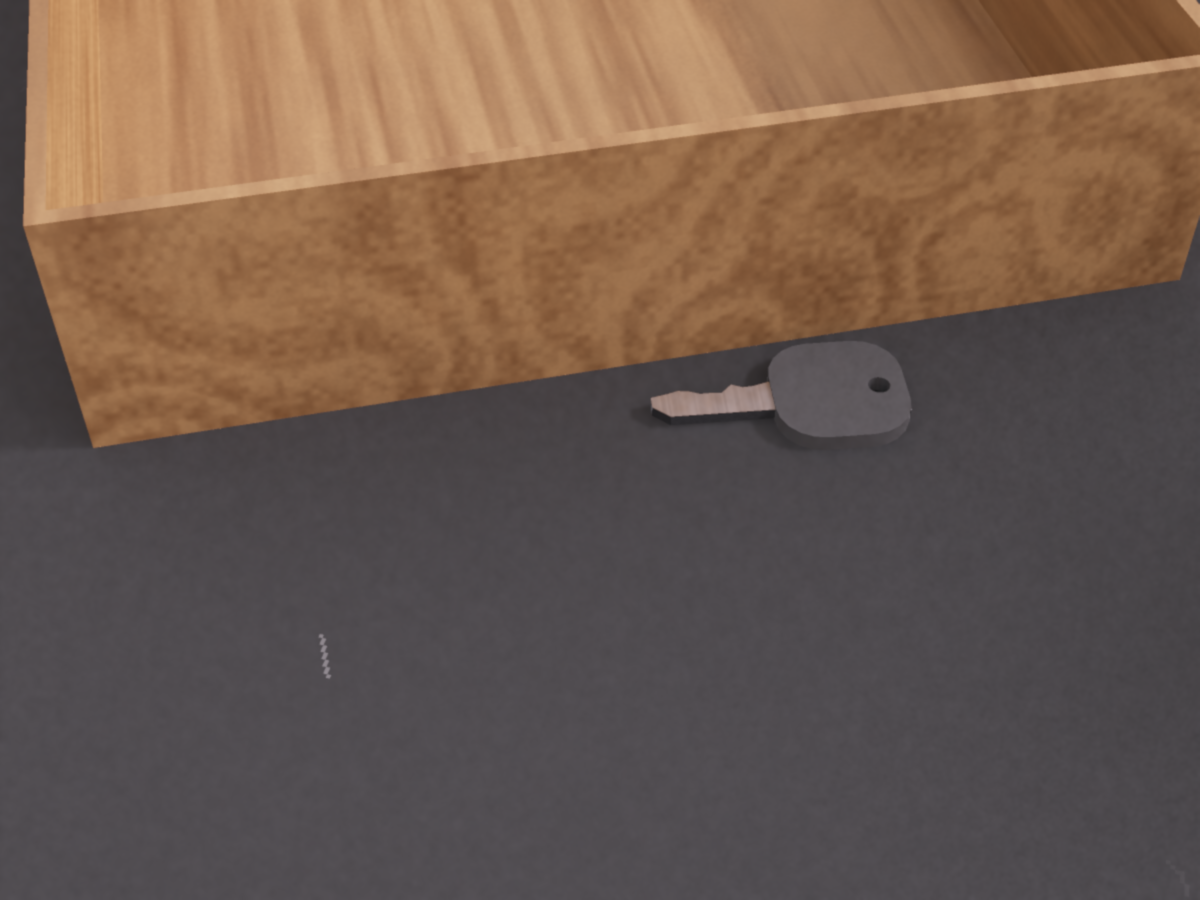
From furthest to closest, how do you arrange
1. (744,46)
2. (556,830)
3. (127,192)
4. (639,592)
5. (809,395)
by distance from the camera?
1. (744,46)
2. (127,192)
3. (809,395)
4. (639,592)
5. (556,830)

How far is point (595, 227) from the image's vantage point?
0.288 meters

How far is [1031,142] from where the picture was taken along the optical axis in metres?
0.296

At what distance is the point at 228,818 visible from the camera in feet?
0.808

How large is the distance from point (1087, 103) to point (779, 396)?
0.238ft

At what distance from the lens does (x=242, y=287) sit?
28.1 cm

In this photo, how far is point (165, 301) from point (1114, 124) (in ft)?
0.541

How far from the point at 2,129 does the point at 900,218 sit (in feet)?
0.637

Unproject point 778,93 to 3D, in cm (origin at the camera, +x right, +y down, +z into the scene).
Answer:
(3.8, -7.7, 36.7)

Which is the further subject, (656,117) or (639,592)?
(656,117)

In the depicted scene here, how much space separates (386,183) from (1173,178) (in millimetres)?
143

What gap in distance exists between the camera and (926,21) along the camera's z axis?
1.269 feet

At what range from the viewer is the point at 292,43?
1.255ft

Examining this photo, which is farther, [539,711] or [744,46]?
[744,46]

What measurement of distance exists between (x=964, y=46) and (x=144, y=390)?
198mm

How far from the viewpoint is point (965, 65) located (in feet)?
1.228

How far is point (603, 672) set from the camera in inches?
10.40

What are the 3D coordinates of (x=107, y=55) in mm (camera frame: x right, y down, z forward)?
(-110, -88, 380)

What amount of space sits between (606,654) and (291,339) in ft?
0.255

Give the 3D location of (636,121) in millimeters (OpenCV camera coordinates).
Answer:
(8, -69, 361)

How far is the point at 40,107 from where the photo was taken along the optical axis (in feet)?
0.937

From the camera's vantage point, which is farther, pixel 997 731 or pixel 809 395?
pixel 809 395

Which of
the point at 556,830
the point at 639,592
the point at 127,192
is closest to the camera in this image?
the point at 556,830
